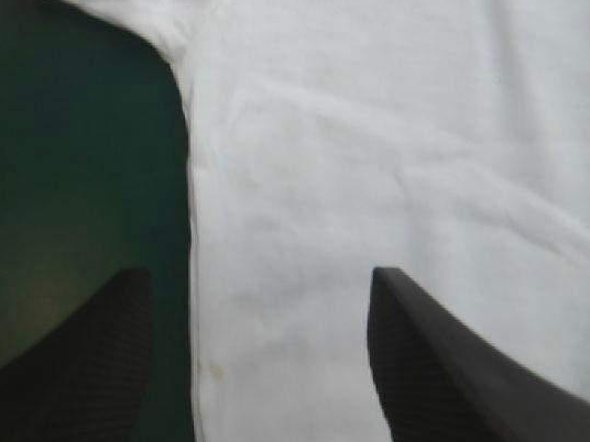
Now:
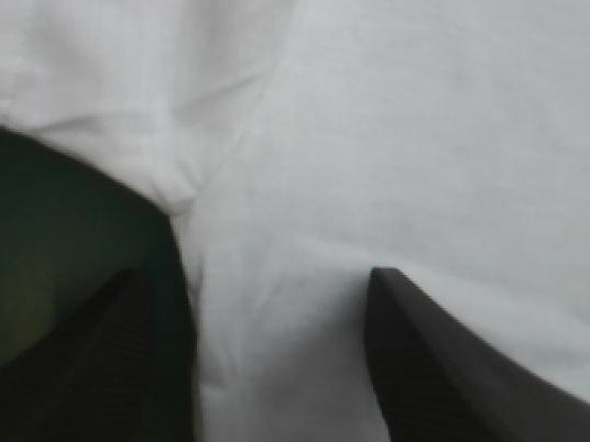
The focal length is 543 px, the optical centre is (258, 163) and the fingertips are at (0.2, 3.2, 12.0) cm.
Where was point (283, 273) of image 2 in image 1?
[246, 100]
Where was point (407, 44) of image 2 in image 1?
out of view
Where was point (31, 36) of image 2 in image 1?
out of view
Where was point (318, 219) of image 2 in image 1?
[270, 64]
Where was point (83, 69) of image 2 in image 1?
out of view
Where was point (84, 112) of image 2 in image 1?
out of view
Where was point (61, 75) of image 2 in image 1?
out of view
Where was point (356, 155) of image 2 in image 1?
[296, 27]
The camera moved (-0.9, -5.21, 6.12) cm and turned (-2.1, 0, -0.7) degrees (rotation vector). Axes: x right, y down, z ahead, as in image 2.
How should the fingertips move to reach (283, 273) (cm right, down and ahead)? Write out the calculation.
Same point in image 1: (246, 100)
Lens distortion: small
Without the rotation = (246, 100) rotated by (2.1, 0, 0.7) degrees = (247, 80)
Parallax in y = 80 - 273 = -193 px
Pixels from centre = 80 - 163 = -83 px
Depth = (focal length * move down - pixels from centre * move ahead) / parallax = (543 * (-5.21) - (-83) * 6.12) / (-193) = (-2829.03 - (-507.96)) / (-193) = -2321.07 / (-193) = 12.0 cm
Right of the camera = (x - centre x) * depth / focal length = (283 - 258) * 12.0 / 543 = 0.6 cm
Down from the camera = (y - centre y) * depth / focal length = (273 - 163) * 12.0 / 543 = 2.4 cm
From the fingertips = (right, down, depth) - fingertips = (0.6, 2.4, 12.0) - (0.2, 3.2, 12.0) = (0.4, -0.8, 0.0) cm
Between the fingers? yes
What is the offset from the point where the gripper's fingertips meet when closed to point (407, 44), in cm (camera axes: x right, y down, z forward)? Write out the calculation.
Same point in image 1: out of view, so can't triangulate
Estimated depth: about 12.5 cm
Right of the camera = (x - centre x) * depth / focal length = (407 - 258) * 12.5 / 543 = 3.4 cm
Down from the camera = (y - centre y) * depth / focal length = (44 - 163) * 12.5 / 543 = -2.7 cm
From the fingertips = (right, down, depth) - fingertips = (3.4, -2.7, 12.5) - (0.2, 3.2, 12.0) = (3.2, -5.9, 0.5) cm
Between the fingers? no
